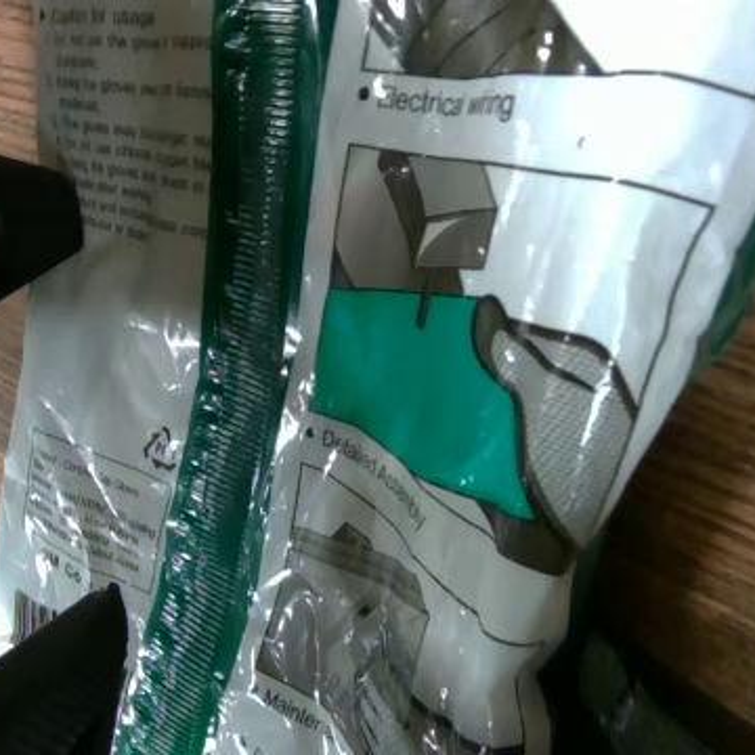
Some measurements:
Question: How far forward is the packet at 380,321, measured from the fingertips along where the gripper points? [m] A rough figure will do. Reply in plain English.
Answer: The approach-axis offset between the TCP and the packet at 380,321 is 0.01 m.

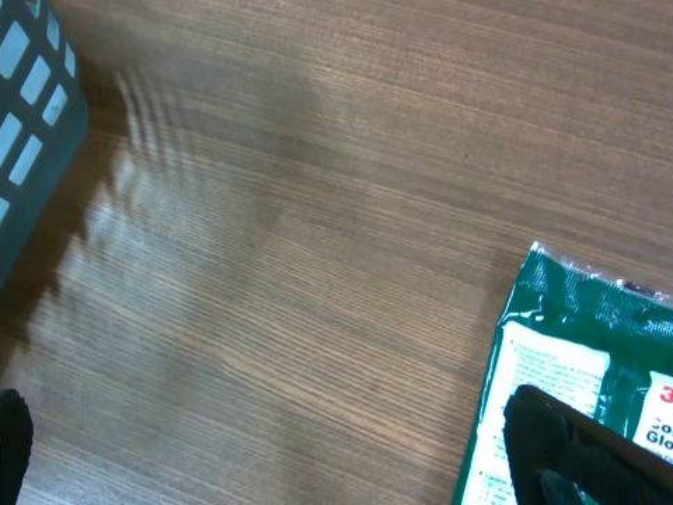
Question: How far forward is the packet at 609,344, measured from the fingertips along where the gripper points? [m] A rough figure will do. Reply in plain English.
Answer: The approach-axis offset between the TCP and the packet at 609,344 is 0.12 m.

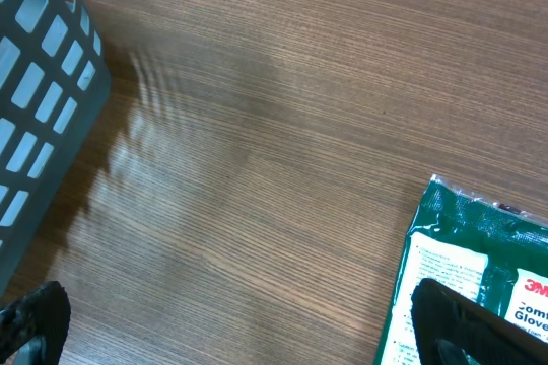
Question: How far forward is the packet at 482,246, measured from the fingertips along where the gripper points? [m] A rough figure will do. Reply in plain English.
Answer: The approach-axis offset between the TCP and the packet at 482,246 is 0.12 m.

